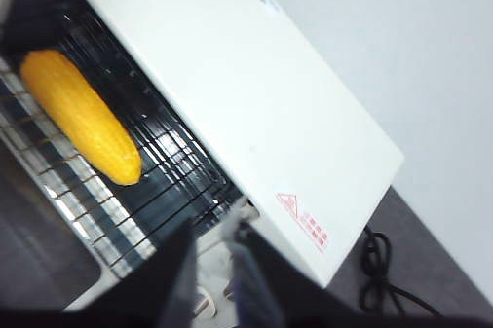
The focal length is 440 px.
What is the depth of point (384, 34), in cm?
64.9
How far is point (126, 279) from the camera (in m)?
0.091
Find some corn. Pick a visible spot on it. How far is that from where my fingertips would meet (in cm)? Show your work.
Where the fingertips would meet: pixel (217, 228), depth ≈ 13.4 cm
Corn: pixel (53, 79), depth ≈ 35.1 cm
Forward = object depth - fingertip depth = 35.1 - 13.4 = 21.7 cm
Right of the fingertips ≈ -13.1 cm
Down from the fingertips ≈ -7.7 cm
Distance = sqrt(forward^2 + right^2 + down^2) = sqrt(21.7^2 + (-13.1)^2 + (-7.7)^2) = 26.5 cm
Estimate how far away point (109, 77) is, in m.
0.497
